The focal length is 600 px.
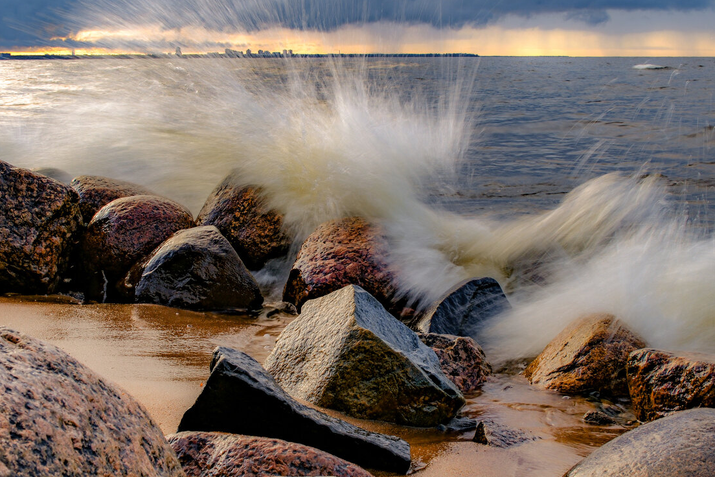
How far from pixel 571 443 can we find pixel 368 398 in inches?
38.3

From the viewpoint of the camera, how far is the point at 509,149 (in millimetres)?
11752

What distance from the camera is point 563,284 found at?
4.77m

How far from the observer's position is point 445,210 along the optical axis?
6595 millimetres

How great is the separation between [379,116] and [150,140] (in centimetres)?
311

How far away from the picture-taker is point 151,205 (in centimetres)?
505

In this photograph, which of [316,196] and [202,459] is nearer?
[202,459]

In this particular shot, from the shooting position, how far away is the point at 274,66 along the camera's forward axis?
924cm

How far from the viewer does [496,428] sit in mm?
2748

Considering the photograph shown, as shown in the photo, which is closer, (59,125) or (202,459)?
(202,459)

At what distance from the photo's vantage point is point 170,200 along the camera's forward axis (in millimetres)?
5370

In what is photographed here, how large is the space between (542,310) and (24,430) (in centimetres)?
383

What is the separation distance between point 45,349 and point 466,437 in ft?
6.20

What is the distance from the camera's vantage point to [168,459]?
1471 millimetres

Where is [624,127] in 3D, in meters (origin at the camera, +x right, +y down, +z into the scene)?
(5.91, -2.46, 13.38)

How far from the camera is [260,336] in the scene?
13.0ft

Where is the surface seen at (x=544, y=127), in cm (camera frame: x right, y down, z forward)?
(426, -252, 1374)

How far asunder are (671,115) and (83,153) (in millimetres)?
13933

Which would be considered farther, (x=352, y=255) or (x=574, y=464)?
(x=352, y=255)

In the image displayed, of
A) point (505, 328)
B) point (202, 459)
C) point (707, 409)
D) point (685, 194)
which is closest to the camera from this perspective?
point (202, 459)

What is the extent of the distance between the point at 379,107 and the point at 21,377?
24.3ft

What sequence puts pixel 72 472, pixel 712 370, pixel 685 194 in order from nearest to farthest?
1. pixel 72 472
2. pixel 712 370
3. pixel 685 194

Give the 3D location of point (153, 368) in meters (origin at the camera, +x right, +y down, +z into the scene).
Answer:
(-1.00, 0.64, 2.97)
